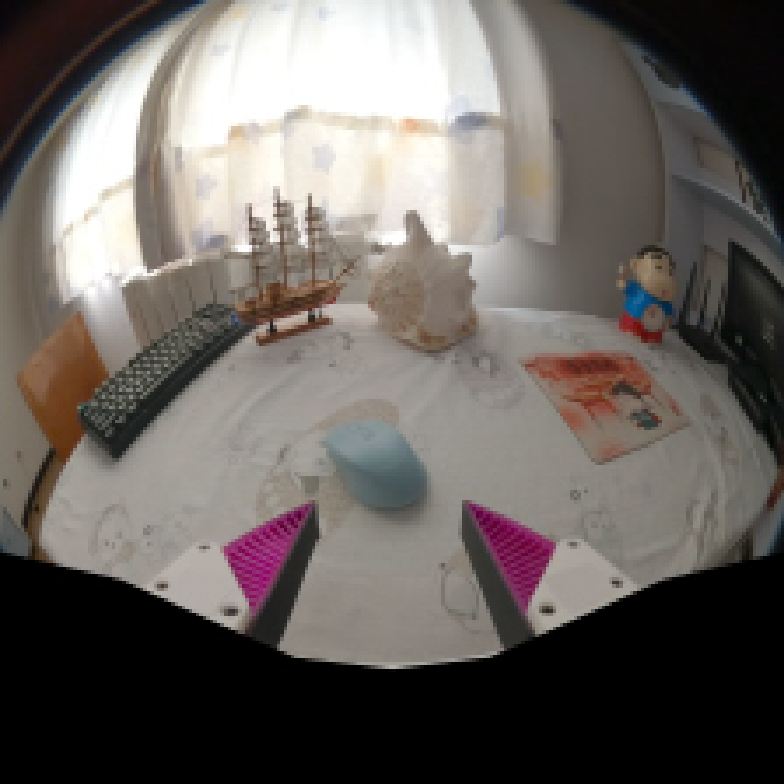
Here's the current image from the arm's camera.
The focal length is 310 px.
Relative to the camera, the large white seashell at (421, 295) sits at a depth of 0.413 metres.
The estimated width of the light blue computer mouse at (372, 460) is 0.057 metres.
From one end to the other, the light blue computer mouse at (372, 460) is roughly 0.082 metres.
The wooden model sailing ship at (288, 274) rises 0.194 metres from the table.
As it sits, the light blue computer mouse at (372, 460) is 0.038 metres tall.
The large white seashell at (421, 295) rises 0.146 metres from the table.
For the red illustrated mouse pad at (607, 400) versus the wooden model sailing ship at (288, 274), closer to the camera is the red illustrated mouse pad.
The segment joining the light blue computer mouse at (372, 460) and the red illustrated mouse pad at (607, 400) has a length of 0.328 metres.
